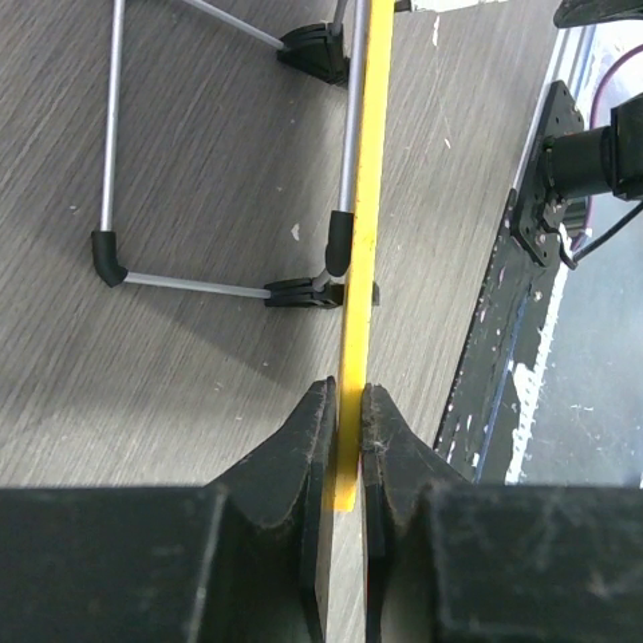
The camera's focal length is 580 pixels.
Does the hand's line of travel pass the thin metal rod at pixel (272, 40) at a distance of 3 cm or less? Reply YES or NO. NO
Range to the thin metal rod at pixel (272, 40)? Give it in cm. Tell me briefly. The depth is 34.0 cm.
